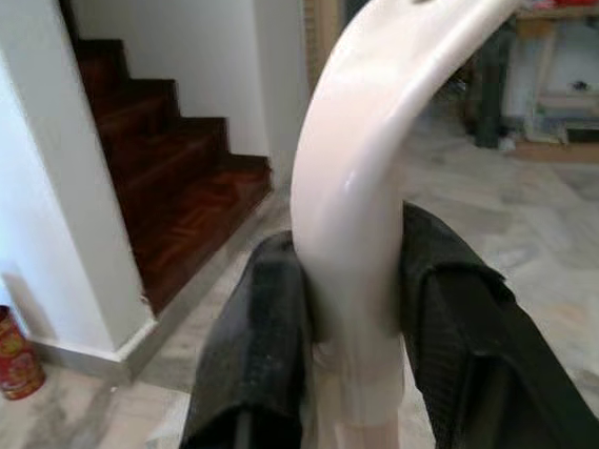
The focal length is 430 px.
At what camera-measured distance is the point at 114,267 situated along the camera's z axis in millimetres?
969

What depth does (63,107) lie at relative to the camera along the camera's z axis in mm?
816

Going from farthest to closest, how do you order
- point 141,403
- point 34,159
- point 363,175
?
point 141,403, point 34,159, point 363,175

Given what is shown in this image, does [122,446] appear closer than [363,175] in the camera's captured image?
No

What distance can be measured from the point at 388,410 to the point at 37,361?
4.001ft

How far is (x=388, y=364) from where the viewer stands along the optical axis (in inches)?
3.65

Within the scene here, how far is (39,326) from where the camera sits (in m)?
1.062

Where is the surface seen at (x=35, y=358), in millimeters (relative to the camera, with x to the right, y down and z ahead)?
(-665, 336, 1055)

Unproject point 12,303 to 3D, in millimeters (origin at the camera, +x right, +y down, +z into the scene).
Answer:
(-718, 197, 1050)

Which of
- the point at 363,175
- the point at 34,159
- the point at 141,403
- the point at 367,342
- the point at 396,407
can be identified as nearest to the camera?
the point at 363,175

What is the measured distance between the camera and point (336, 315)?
0.256 ft

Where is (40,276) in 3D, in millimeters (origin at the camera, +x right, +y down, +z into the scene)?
(-587, 117, 954)

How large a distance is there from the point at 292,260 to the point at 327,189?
1.5 centimetres

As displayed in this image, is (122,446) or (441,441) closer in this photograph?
(441,441)

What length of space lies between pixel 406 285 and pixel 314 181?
0.082 feet

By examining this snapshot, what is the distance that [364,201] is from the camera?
6.6 cm

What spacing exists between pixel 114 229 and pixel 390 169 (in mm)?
991

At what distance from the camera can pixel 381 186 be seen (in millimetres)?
65

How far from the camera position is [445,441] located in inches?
2.68

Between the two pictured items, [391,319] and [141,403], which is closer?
[391,319]

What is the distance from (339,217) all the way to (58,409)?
1.185 metres

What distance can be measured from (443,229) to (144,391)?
1.111 metres

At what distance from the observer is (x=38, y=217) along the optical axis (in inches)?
34.08
